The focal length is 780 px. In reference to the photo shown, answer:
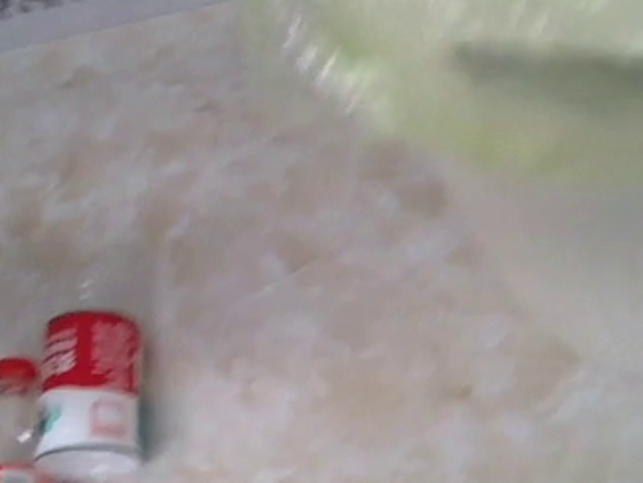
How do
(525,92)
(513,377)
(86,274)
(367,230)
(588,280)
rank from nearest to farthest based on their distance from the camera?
(525,92) → (588,280) → (513,377) → (367,230) → (86,274)

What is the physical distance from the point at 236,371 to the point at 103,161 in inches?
9.38

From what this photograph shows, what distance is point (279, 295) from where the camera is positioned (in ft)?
1.667

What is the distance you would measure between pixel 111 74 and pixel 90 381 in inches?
12.77

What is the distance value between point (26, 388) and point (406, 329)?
0.830 ft

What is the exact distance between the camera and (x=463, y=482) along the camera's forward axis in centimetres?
40.9

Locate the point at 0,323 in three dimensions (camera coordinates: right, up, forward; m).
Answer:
(-0.249, -0.063, 0.588)

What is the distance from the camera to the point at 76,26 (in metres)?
0.718

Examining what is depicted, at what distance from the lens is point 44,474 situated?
0.460 meters

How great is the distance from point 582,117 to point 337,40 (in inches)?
2.91

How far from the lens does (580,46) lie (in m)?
0.166

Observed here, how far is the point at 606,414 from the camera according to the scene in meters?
0.401

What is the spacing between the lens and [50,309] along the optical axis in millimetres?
577

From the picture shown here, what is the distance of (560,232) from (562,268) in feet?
0.111

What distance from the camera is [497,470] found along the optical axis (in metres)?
0.406

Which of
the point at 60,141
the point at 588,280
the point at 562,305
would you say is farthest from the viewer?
the point at 60,141

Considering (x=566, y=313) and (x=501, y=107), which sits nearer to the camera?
(x=501, y=107)

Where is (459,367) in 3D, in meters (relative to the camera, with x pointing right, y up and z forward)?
(0.078, -0.071, 0.441)

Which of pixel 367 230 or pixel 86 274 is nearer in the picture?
pixel 367 230

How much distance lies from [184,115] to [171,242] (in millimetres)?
115

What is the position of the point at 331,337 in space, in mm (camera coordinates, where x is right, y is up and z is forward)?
(6, -60, 480)

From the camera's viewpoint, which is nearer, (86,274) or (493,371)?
(493,371)

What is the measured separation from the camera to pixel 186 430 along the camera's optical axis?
484 millimetres
